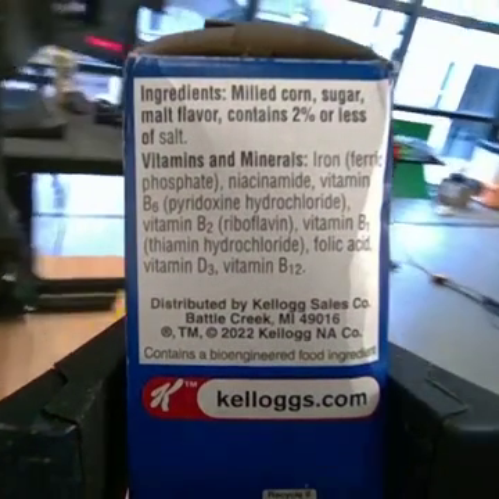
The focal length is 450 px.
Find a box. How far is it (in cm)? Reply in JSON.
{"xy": [258, 150], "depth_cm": 6.5}
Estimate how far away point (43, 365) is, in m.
0.605
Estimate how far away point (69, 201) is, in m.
3.317
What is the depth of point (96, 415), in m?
0.068
